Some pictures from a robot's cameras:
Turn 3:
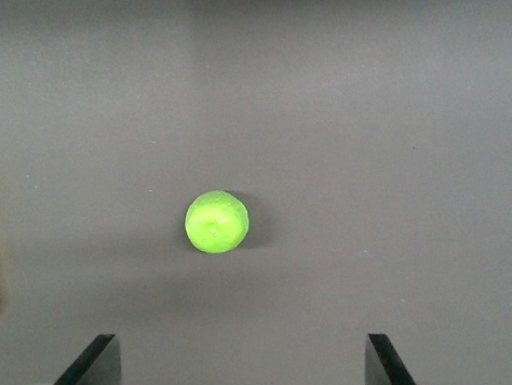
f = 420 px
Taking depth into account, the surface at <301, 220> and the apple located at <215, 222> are 12.6 cm apart.
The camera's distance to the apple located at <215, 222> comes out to 47.8 cm.
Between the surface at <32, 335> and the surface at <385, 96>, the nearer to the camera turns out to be the surface at <385, 96>.
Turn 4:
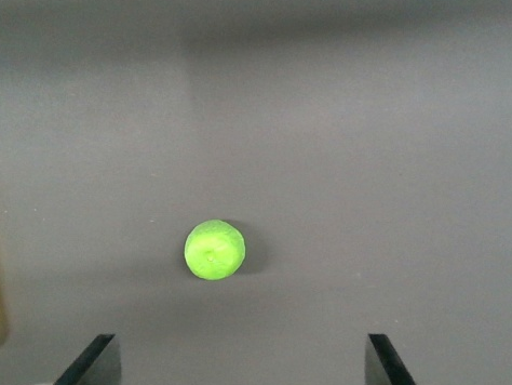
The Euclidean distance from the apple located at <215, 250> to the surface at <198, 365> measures 20.9 cm.
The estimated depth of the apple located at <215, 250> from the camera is 50.3 cm.
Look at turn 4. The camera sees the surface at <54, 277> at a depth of 59.3 cm.
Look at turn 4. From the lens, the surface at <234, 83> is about 54.6 cm away.
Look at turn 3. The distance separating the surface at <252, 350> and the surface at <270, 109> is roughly 33.1 cm.
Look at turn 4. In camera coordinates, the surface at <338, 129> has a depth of 54.6 cm.
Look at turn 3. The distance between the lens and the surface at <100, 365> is 13.1 cm.
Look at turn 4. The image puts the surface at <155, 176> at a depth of 56.6 cm.
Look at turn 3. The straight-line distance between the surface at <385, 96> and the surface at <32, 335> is 58.4 cm.
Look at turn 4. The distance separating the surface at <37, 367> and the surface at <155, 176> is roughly 34.2 cm.
